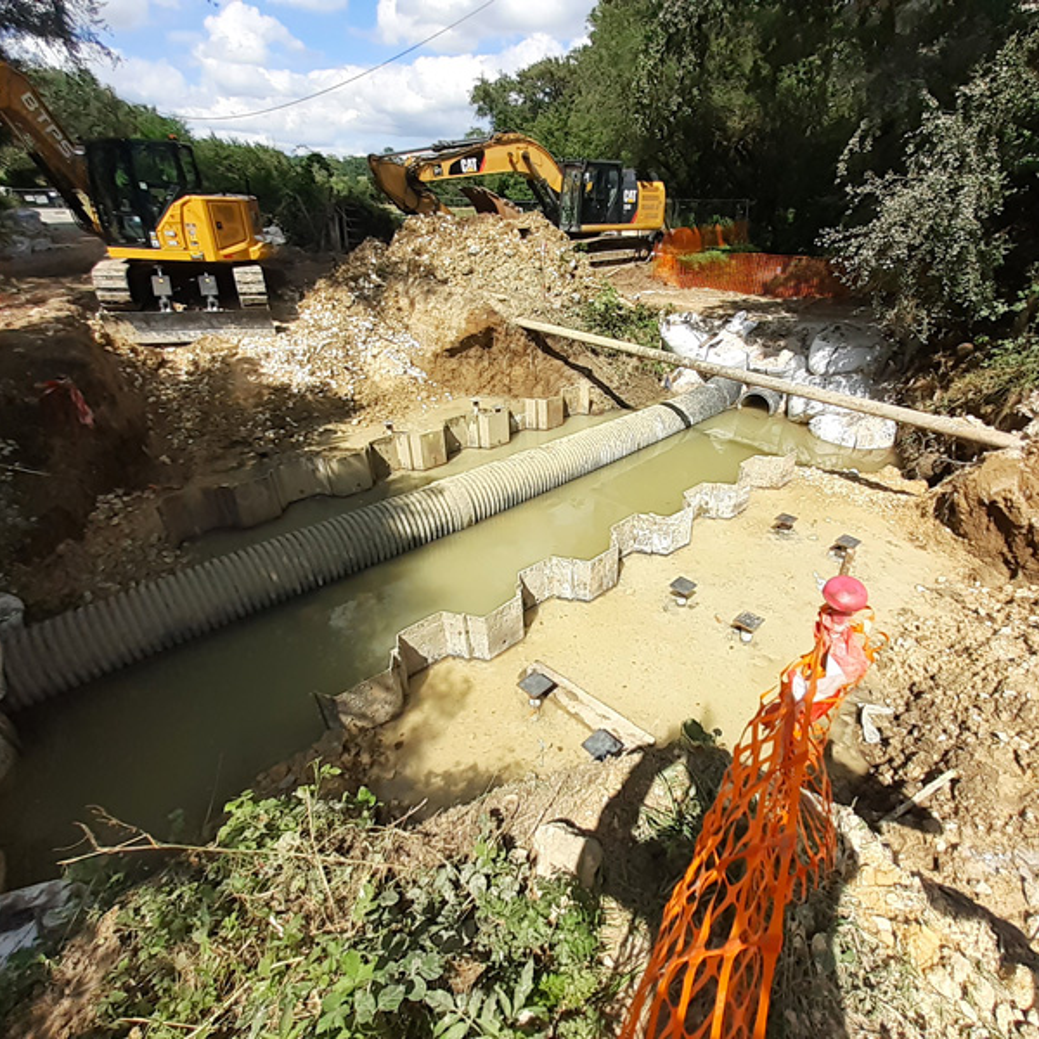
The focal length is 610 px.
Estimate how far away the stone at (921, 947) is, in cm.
280.2
